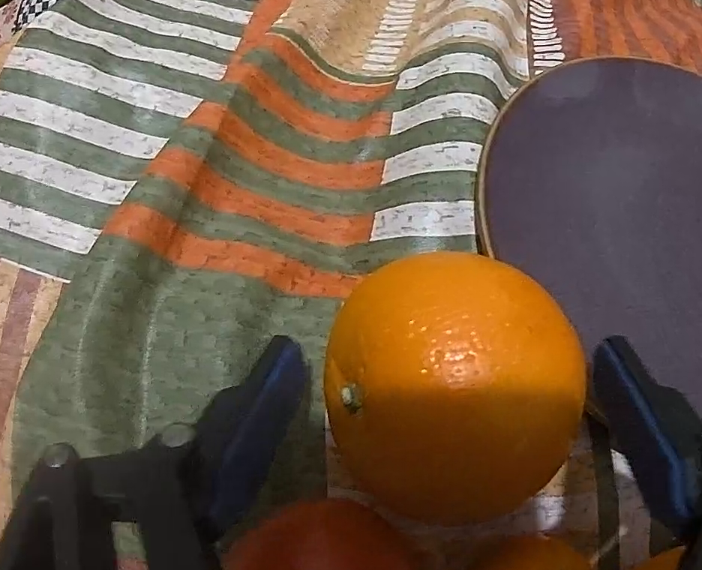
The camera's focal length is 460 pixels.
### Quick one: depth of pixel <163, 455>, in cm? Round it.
7 cm

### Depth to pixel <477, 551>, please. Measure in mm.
111 mm

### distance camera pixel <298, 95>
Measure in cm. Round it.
19 cm

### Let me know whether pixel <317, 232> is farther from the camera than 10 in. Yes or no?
no

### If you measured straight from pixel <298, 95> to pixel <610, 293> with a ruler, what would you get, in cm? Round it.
15 cm

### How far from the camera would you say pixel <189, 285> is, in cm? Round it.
15 cm

